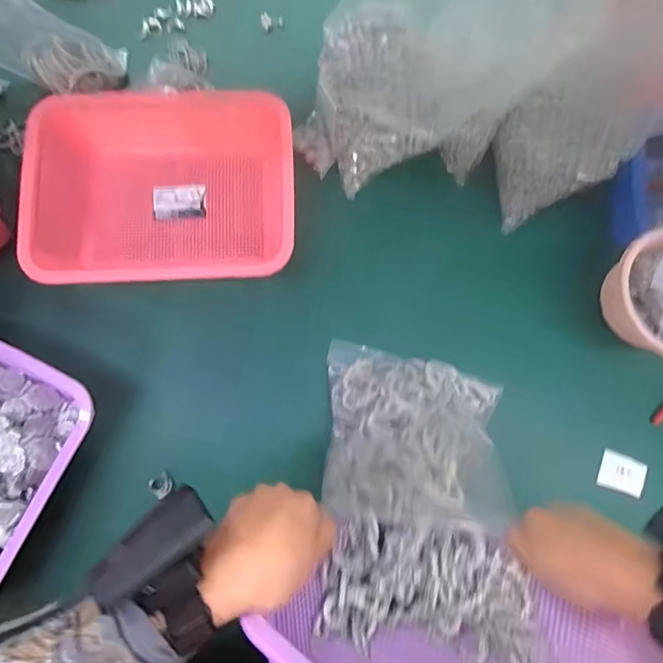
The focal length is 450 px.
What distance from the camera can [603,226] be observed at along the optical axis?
0.56m

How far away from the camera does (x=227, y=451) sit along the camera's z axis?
0.59 meters

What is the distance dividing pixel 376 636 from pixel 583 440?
0.35 meters

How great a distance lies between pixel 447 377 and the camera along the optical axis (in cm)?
54.5

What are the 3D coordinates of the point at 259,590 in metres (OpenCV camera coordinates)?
(-0.047, 0.166, 0.308)

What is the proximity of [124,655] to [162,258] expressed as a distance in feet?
1.41

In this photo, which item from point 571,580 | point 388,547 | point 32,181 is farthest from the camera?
point 32,181

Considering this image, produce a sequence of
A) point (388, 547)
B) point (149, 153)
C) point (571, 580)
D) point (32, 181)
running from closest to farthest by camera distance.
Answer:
point (571, 580), point (388, 547), point (32, 181), point (149, 153)

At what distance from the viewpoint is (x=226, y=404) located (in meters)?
0.59

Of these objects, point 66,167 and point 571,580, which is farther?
point 66,167

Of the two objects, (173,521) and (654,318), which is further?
(654,318)

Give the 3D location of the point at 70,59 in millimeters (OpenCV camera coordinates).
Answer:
(-330, -344, 532)

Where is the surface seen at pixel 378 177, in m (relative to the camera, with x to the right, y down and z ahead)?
(0.065, -0.214, 0.596)

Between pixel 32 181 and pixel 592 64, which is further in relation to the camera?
pixel 32 181

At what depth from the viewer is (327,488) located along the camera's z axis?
42.1cm

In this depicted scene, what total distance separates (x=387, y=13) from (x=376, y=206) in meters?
0.25

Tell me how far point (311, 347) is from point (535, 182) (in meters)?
0.36

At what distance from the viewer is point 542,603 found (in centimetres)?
38.3

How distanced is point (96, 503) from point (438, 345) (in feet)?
1.55

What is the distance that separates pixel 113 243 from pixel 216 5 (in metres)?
0.38

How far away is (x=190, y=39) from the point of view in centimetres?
60.5

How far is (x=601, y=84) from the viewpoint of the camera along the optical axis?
428 mm

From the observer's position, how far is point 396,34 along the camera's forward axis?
21.46 inches
